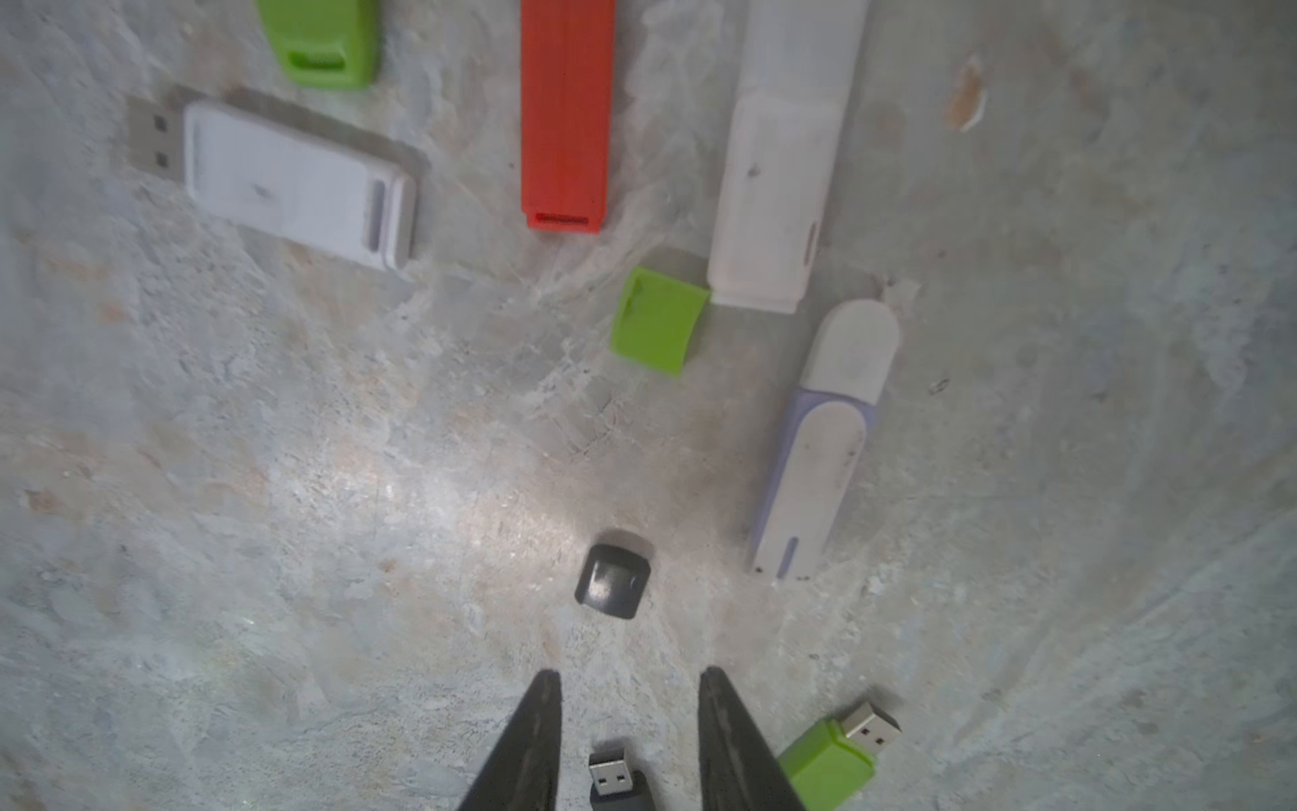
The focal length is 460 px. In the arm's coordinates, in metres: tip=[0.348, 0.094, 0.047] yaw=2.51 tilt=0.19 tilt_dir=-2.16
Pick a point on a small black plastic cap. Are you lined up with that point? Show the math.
Small black plastic cap: pixel (612, 582)
Spot straight below the gripper: (634, 594)
Error right in the picture ≈ -0.006 m
Error up in the picture ≈ 0.003 m
Picture right, in the arm's axes = (cos(yaw), sin(yaw)) = (cos(2.51), sin(2.51)) = (-0.807, 0.590)
Picture up, in the arm's axes = (-sin(yaw), cos(yaw)) = (-0.590, -0.807)
Move = error right × picture right + error up × picture up = -0.006 × (-0.807, 0.590) + 0.003 × (-0.590, -0.807) = (0.003, -0.006) m
New position = tip + move = (0.348, 0.094) + (0.003, -0.006) = (0.351, 0.088) m
Distance to move = √(0.003² + (-0.006)²) = 0.007 m
Lined up (within 0.02 m)? 0.007 < 0.02, so yes
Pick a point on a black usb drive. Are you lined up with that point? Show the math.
Black usb drive: pixel (617, 776)
Spot straight below the gripper: (634, 594)
Error right in the picture ≈ -0.004 m
Error up in the picture ≈ -0.070 m
Picture right, in the arm's axes = (cos(yaw), sin(yaw)) = (cos(2.51), sin(2.51)) = (-0.807, 0.590)
Picture up, in the arm's axes = (-sin(yaw), cos(yaw)) = (-0.590, -0.807)
Move = error right × picture right + error up × picture up = -0.004 × (-0.807, 0.590) + (-0.070) × (-0.590, -0.807) = (0.045, 0.054) m
New position = tip + move = (0.348, 0.094) + (0.045, 0.054) = (0.393, 0.148) m
Distance to move = √(0.045² + 0.054²) = 0.070 m
Lined up (within 0.02 m)? 0.070 ≥ 0.02, so no
